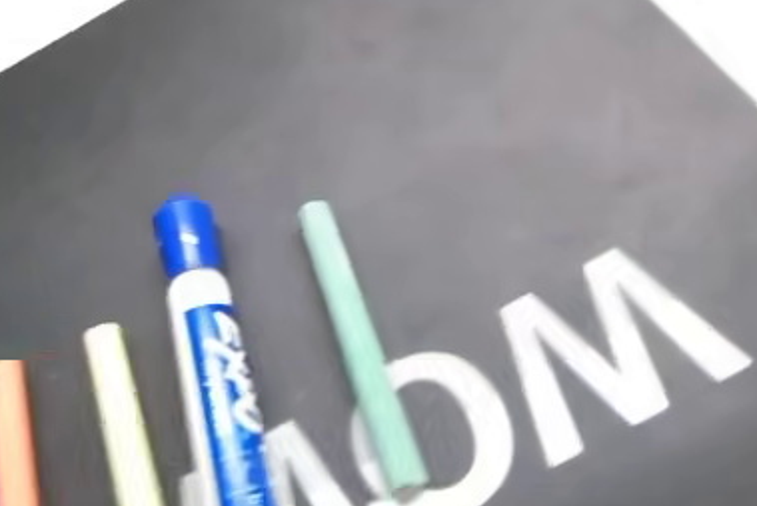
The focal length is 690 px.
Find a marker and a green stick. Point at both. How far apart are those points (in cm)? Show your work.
Marker: at (216, 391), depth ≈ 17.4 cm
Green stick: at (358, 345), depth ≈ 17.8 cm
Difference in the image plane ≈ 3.7 cm
Depth difference = 17.8 - 17.4 = 0.4 cm
Distance = sqrt(difference in the image plane^2 + depth difference^2) = sqrt(3.7^2 + 0.4^2) = 3.7 cm
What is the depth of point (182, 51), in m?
0.248
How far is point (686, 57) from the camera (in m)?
0.194
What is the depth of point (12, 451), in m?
0.193
